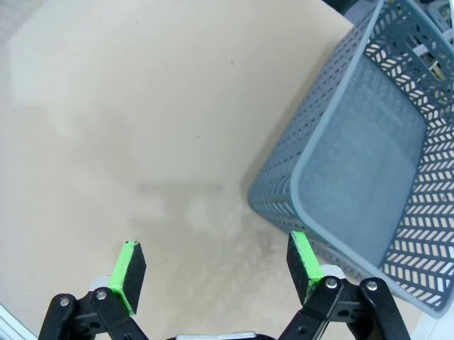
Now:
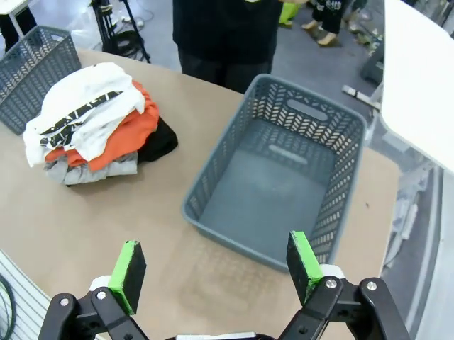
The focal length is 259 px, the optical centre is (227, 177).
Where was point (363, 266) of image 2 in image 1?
hidden
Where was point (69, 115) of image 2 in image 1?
out of view
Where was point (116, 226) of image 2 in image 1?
[95, 177]
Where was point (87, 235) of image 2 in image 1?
[41, 189]
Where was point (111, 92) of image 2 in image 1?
out of view
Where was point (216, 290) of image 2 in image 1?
[266, 305]
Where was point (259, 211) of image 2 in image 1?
[346, 185]
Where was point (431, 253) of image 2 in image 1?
hidden
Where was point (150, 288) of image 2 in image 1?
[154, 299]
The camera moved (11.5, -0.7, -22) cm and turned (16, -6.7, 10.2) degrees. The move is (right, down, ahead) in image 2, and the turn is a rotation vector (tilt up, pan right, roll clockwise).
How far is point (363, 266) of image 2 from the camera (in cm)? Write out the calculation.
In image 1: hidden, so can't triangulate
Depth by eye ≈ 43.2 cm
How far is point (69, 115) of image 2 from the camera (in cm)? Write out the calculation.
In image 1: out of view, so can't triangulate
Depth by eye ≈ 33.6 cm
